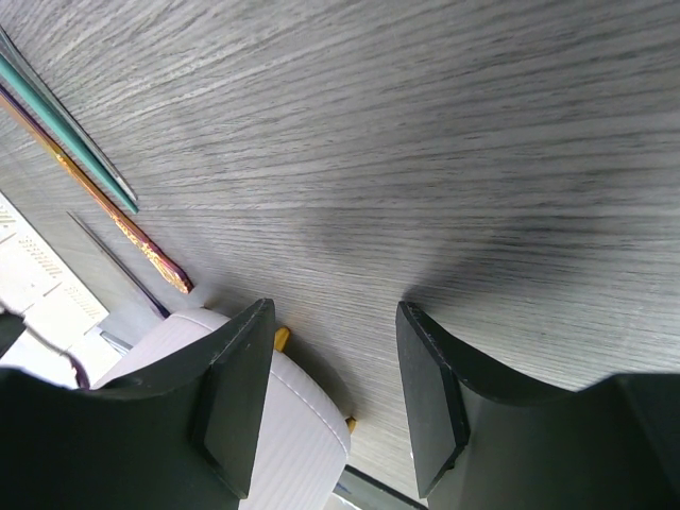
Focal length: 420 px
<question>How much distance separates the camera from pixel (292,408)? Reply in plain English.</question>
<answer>Roughly 20.8 centimeters.</answer>
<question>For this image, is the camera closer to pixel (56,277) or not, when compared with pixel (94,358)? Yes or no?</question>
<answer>yes</answer>
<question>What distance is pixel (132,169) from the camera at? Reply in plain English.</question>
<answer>I'd say 20.3 centimeters.</answer>
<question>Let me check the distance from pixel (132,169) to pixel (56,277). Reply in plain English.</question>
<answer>It comes to 37.8 centimeters.</answer>
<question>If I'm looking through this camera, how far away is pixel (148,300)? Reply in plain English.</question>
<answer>Depth: 36.0 centimeters.</answer>
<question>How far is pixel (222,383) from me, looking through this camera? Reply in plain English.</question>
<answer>About 8.3 centimeters from the camera.</answer>
